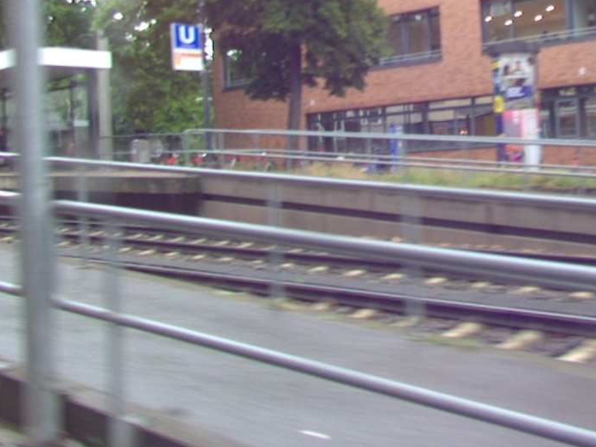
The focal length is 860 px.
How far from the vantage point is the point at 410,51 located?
39.8m

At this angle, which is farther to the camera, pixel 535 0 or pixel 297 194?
pixel 535 0

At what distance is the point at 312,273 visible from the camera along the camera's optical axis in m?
11.2

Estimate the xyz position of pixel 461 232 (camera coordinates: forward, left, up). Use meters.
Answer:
(13.32, -2.59, -0.14)

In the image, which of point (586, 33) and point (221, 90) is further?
point (221, 90)

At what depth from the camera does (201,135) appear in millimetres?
20482

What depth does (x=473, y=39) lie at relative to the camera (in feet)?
108

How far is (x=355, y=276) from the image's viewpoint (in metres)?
10.9

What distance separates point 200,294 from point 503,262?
4.06 metres

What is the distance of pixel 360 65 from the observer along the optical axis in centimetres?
2896

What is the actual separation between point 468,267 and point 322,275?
203cm

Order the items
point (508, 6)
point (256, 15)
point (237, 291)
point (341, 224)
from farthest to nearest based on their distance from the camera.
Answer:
1. point (508, 6)
2. point (256, 15)
3. point (341, 224)
4. point (237, 291)

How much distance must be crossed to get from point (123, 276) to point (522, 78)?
51.4 ft

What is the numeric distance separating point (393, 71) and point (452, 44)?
3318mm

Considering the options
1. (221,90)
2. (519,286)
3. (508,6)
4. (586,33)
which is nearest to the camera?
(519,286)

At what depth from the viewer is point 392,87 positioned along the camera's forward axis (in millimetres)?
36080

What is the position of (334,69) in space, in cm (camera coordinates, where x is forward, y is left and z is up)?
(2737, -118, 478)

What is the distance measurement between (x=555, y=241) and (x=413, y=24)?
88.5 feet

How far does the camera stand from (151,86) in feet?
126

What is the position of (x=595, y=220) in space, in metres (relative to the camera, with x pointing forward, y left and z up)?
(11.64, -4.19, 0.01)

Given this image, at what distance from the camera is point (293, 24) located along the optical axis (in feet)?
82.1

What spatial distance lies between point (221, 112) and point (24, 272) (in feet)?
123

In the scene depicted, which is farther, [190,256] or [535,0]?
[535,0]
